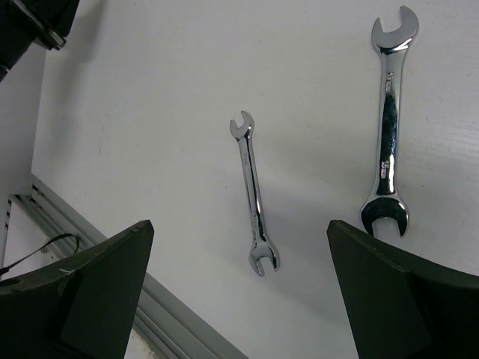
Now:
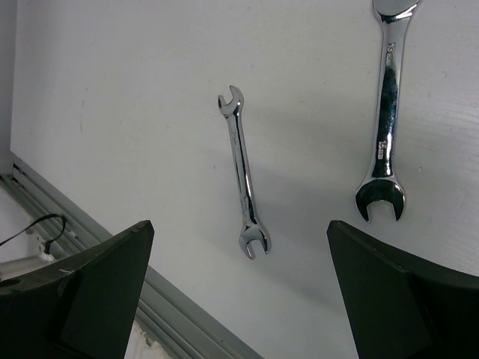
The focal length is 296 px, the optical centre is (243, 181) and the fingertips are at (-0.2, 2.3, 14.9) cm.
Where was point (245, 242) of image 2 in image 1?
[254, 259]
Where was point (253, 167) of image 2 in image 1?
[263, 187]
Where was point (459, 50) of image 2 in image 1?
[452, 78]
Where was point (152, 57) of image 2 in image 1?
[170, 86]
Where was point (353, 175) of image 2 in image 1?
[358, 193]
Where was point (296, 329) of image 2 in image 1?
[305, 346]
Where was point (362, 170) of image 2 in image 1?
[367, 189]
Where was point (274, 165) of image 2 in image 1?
[283, 185]
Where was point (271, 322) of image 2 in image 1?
[280, 340]
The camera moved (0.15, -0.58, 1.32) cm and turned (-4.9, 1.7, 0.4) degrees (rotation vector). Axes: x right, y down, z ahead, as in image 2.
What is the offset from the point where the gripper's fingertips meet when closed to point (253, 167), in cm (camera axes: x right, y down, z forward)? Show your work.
Match in image 1: (263, 187)
Lens distortion: small
Without the rotation = (263, 187) rotated by (4.9, -1.7, -0.4) degrees = (254, 162)
Shift in y = 162 - 167 = -5 px, too small to triangulate
Depth: about 25.3 cm
Right of the camera = (x - centre x) * depth / focal length = (253 - 243) * 25.3 / 296 = 0.9 cm
Down from the camera = (y - centre y) * depth / focal length = (167 - 181) * 25.3 / 296 = -1.2 cm
Offset = (right, down, depth) - fingertips = (0.9, -1.2, 25.3) - (-0.2, 2.3, 14.9) = (1.1, -3.5, 10.4) cm
If I closed now, would that point be between the fingertips? no
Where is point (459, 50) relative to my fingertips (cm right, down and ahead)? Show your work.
Match in image 1: (452, 78)
Lens distortion: small
Without the rotation = (452, 78) rotated by (4.9, -1.7, -0.4) degrees = (445, 50)
Shift in x = 445 - 459 = -14 px
Pixels from centre = 445 - 243 = 202 px
Depth = (focal length * move right - pixels from centre * move ahead) / shift = (296 * 0.15 - 202 * 1.32) / (-14) = (44.4 - 266.64) / (-14) = -222.24 / (-14) = 15.9 cm
Right of the camera: about 11.8 cm
Down from the camera: about -7.2 cm
Offset = (right, down, depth) - fingertips = (11.8, -7.2, 15.9) - (-0.2, 2.3, 14.9) = (12.0, -9.5, 1.0) cm
If I closed now, would that point be between the fingertips? no
